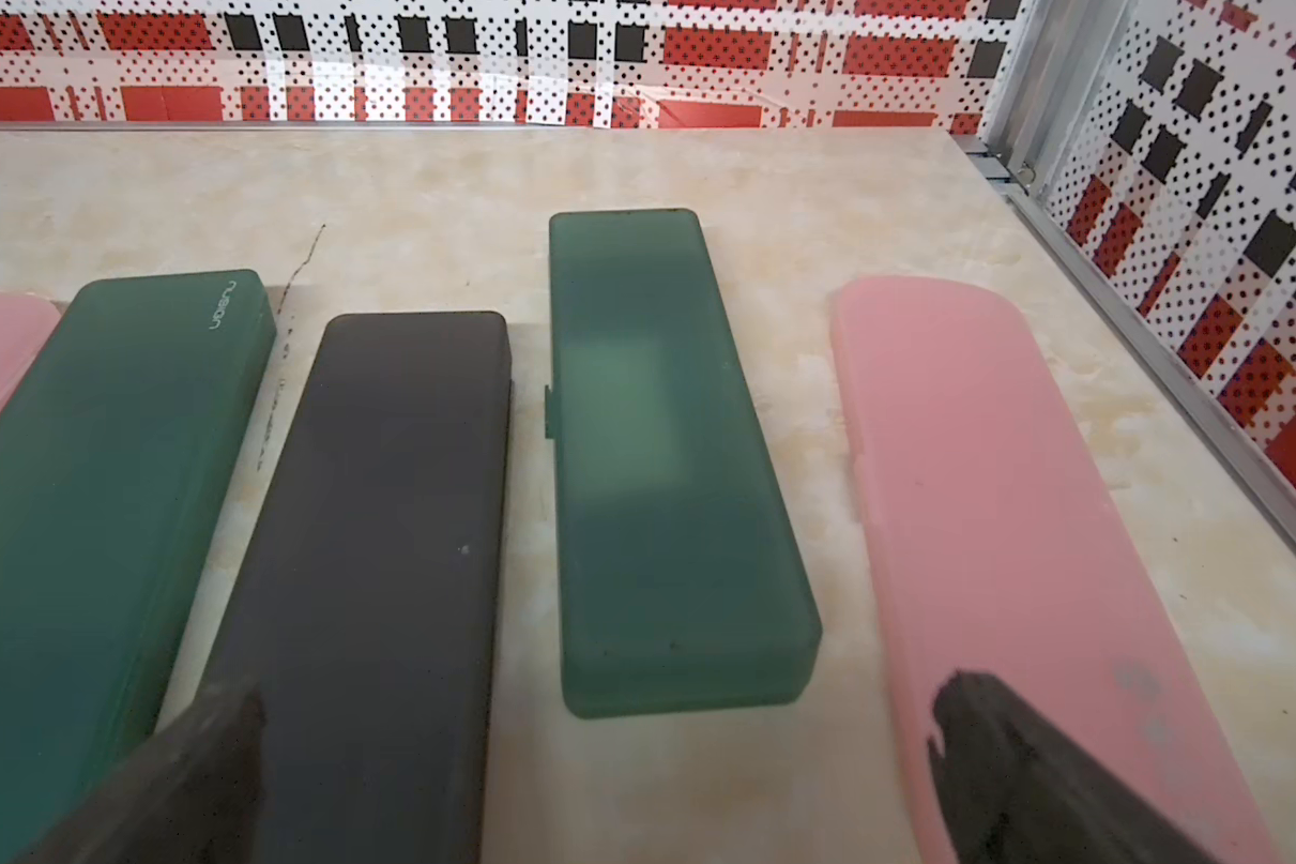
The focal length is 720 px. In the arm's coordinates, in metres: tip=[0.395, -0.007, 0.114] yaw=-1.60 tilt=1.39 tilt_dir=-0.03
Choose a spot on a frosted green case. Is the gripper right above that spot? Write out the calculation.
Frosted green case: pixel (668, 465)
Spot straight below the gripper: below the image
Gap right in the image ≈ 0.021 m
Gap up in the image ≈ 0.116 m
Image right, in the arm's axes = (cos(yaw), sin(yaw)) = (cos(-1.60), sin(-1.60)) = (-0.029, -1.000)
Image up, in the arm's axes = (-sin(yaw), cos(yaw)) = (1.000, -0.029)
Move = gap right · image right + gap up · image up = 0.021 · (-0.029, -1.000) + 0.116 · (1.000, -0.029) = (0.115, -0.024) m
Target = tip + move = (0.395, -0.007) + (0.115, -0.024) = (0.510, -0.031) m
Distance to move = √(0.115² + (-0.024)²) = 0.117 m
Lined up (within 0.02 m)? 0.117 ≥ 0.02, so no
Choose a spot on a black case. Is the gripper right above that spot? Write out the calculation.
Black case: pixel (379, 589)
Spot straight below the gripper: below the image
Gap right in the image ≈ -0.062 m
Gap up in the image ≈ 0.073 m
Image right, in the arm's axes = (cos(yaw), sin(yaw)) = (cos(-1.60), sin(-1.60)) = (-0.029, -1.000)
Image up, in the arm's axes = (-sin(yaw), cos(yaw)) = (1.000, -0.029)
Move = gap right · image right + gap up · image up = -0.062 · (-0.029, -1.000) + 0.073 · (1.000, -0.029) = (0.075, 0.060) m
Target = tip + move = (0.395, -0.007) + (0.075, 0.060) = (0.470, 0.053) m
Distance to move = √(0.075² + 0.060²) = 0.096 m
Lined up (within 0.02 m)? 0.096 ≥ 0.02, so no
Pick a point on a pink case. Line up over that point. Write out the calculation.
Pink case: pixel (990, 499)
Spot straight below the gripper: below the image
Gap right in the image ≈ 0.136 m
Gap up in the image ≈ 0.125 m
Image right, in the arm's axes = (cos(yaw), sin(yaw)) = (cos(-1.60), sin(-1.60)) = (-0.029, -1.000)
Image up, in the arm's axes = (-sin(yaw), cos(yaw)) = (1.000, -0.029)
Move = gap right · image right + gap up · image up = 0.136 · (-0.029, -1.000) + 0.125 · (1.000, -0.029) = (0.121, -0.140) m
Target = tip + move = (0.395, -0.007) + (0.121, -0.140) = (0.516, -0.147) m
Distance to move = √(0.121² + (-0.140)²) = 0.185 m
Lined up already (within 0.02 m)? 0.185 ≥ 0.02, so no
